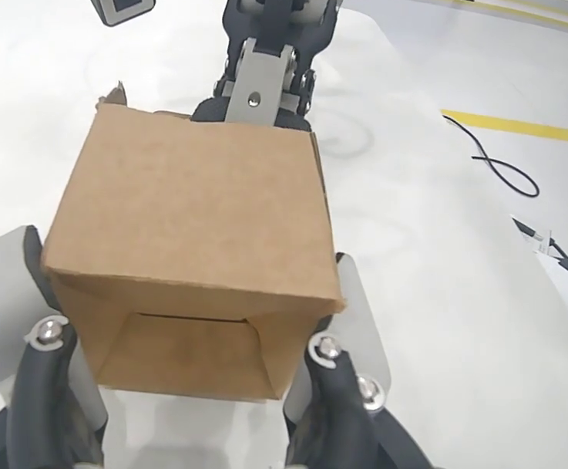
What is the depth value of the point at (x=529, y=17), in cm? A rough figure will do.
312
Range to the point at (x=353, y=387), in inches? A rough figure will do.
3
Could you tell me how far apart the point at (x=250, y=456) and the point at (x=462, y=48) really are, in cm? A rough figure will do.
267
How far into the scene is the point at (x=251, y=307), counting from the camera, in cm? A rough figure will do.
10
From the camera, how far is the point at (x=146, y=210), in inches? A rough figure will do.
4
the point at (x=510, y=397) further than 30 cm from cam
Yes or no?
no
